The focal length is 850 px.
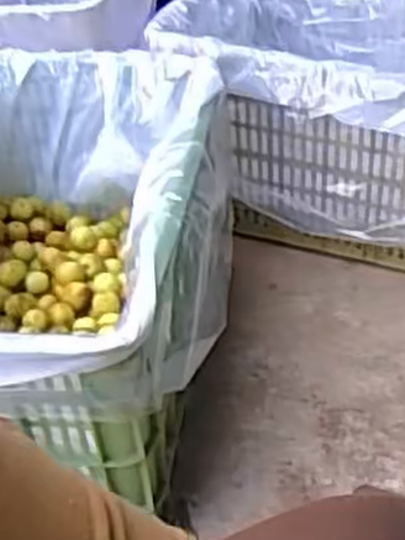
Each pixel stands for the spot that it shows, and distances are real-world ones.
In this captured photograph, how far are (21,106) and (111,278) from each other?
27.0 cm

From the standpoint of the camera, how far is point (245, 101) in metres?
1.21

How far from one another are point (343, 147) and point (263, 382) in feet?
1.16

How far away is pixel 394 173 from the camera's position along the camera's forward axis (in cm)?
119.4

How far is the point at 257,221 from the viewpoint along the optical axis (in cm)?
135.2

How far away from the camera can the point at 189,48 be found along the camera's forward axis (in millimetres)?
1189

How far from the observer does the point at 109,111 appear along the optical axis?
116.4cm

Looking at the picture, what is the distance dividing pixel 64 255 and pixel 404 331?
48.3cm

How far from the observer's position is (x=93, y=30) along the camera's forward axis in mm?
1271

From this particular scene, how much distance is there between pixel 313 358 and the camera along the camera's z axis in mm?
1149

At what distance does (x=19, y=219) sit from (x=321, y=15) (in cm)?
58.0

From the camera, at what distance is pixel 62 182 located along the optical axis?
127.4 centimetres

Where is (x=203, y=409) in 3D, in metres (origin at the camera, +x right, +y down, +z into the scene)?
(0.001, 0.182, 1.100)

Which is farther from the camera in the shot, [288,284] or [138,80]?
[288,284]

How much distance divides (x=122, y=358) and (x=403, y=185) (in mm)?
595

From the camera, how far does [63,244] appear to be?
1221 millimetres

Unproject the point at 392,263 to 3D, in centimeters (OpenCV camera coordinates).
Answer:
(29.0, -0.9, 128.3)

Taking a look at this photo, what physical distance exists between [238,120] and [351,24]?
28.1 cm

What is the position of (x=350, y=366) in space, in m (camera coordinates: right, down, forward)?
(0.200, 0.131, 1.133)
